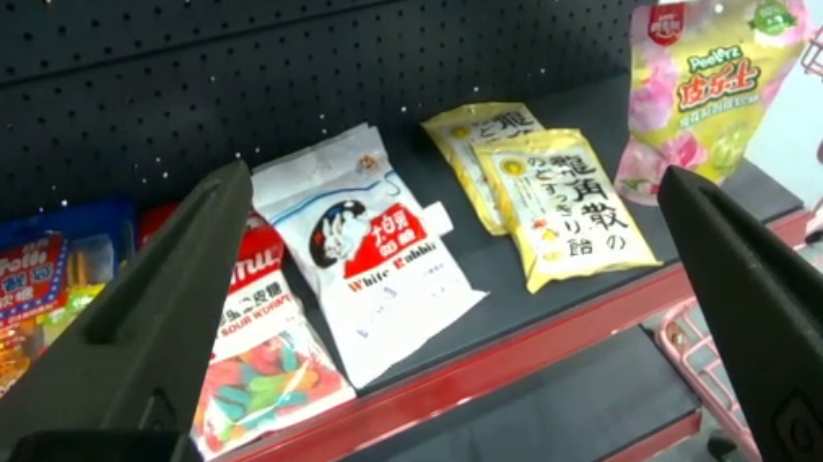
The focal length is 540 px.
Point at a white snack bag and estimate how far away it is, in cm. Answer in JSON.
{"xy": [334, 199], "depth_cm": 50.1}
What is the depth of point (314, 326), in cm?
45.5
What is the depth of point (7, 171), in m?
0.485
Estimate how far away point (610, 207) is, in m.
0.536
